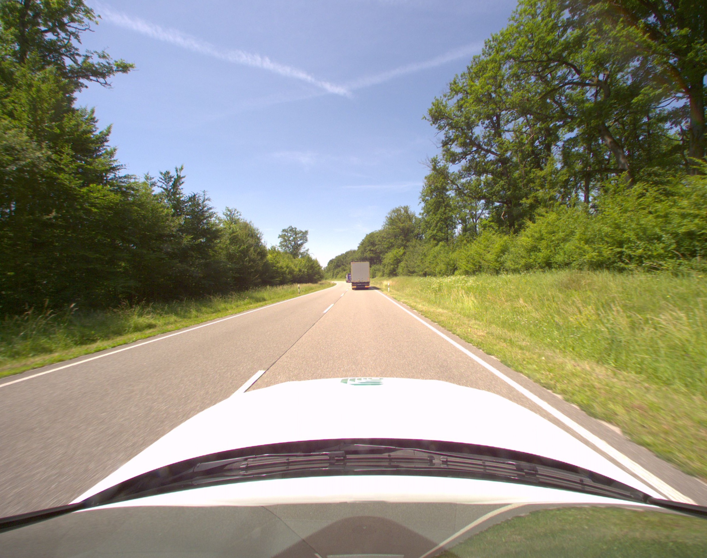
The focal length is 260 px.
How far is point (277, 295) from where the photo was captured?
1015 inches

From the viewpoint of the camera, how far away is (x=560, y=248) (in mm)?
13309

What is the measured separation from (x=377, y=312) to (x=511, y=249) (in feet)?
33.0

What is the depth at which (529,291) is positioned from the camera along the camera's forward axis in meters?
10.3

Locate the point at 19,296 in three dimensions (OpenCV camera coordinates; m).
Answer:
(-12.58, 0.68, 9.80)

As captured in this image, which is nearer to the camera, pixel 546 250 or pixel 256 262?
pixel 546 250

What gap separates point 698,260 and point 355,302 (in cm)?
1393

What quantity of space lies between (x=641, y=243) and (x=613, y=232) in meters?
1.10

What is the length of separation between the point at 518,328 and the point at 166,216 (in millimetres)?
18742

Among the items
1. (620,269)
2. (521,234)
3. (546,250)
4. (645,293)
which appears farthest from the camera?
(521,234)

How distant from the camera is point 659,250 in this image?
8.26 m

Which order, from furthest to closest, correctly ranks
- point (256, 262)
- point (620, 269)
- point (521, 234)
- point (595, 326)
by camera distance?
point (256, 262)
point (521, 234)
point (620, 269)
point (595, 326)

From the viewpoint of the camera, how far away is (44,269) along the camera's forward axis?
1065cm

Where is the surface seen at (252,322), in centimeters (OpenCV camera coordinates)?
(-388, 162, 965)

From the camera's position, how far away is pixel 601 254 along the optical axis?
9.97m

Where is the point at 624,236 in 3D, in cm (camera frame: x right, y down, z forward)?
(960, -145, 955)

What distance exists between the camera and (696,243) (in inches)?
289

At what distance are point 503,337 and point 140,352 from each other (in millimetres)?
8365

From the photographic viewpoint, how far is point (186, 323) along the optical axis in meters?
9.97

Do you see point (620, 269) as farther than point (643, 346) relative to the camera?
Yes

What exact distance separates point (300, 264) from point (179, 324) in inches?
2003

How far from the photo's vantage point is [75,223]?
13.2 meters

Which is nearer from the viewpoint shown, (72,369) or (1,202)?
(72,369)
